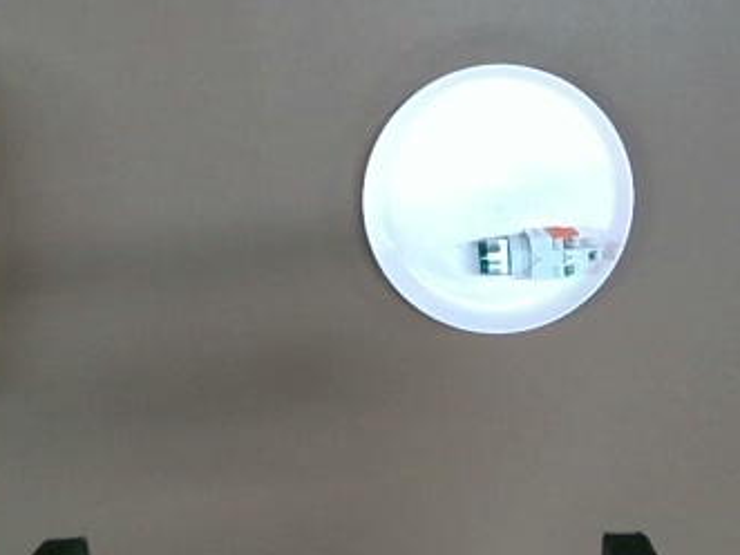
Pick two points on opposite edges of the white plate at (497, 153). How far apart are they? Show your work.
True size ≈ 18.5 cm
Edges: (438, 319), (558, 79)
Size in the image = sqrt((558 - 438)^2 + (319 - 79)^2) = 268 px
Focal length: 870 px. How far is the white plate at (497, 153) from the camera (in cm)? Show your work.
Depth = focal length * true size / size in the image = 870 * 18.5 / 268 = 60.1 cm
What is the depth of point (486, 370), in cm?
62.9
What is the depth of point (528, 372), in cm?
62.9
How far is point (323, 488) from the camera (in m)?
0.64
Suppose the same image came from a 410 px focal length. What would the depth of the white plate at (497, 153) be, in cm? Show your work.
Depth = focal length * true size / size in the image = 410 * 18.5 / 268 = 28.3 cm
